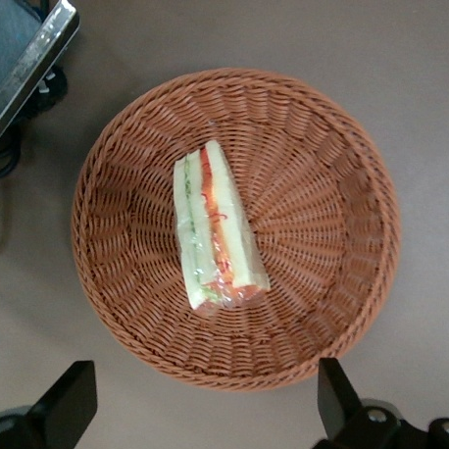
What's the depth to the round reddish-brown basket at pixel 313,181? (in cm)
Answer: About 36.2 cm.
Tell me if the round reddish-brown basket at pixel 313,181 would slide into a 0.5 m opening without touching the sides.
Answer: Yep.
